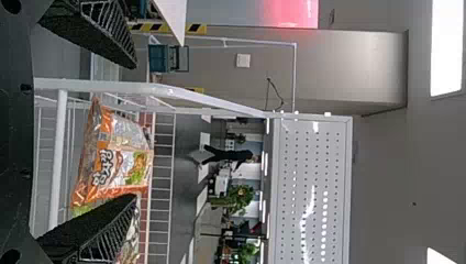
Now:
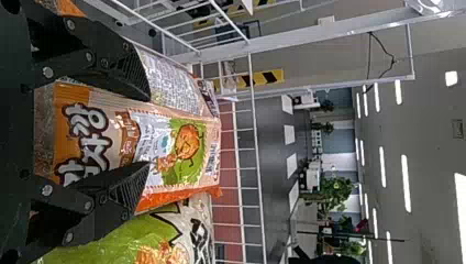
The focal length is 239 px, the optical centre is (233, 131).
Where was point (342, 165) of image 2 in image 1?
[248, 174]
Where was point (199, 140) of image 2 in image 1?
[143, 162]
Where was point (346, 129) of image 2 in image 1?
[256, 142]
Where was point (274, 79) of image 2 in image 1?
hidden
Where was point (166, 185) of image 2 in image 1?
[124, 187]
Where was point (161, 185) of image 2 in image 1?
[122, 187]
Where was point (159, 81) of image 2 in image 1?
[127, 136]
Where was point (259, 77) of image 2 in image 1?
hidden
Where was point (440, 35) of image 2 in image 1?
[315, 88]
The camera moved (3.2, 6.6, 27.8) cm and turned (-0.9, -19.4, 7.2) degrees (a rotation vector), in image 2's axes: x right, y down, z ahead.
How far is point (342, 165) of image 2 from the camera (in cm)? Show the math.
Match in image 1: (248, 174)
Lens distortion: small
Without the rotation = (248, 174) rotated by (0.9, 19.4, -7.2) degrees = (340, 166)
Disparity in x = 340 - 342 = -2 px, too small to triangulate
Estimated depth: about 752.4 cm
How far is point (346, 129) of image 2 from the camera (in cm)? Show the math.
Match in image 1: (256, 142)
Lens distortion: small
Without the rotation = (256, 142) rotated by (0.9, 19.4, -7.2) degrees = (345, 130)
Disparity in x = 345 - 346 = -1 px, too small to triangulate
Estimated depth: about 742.2 cm
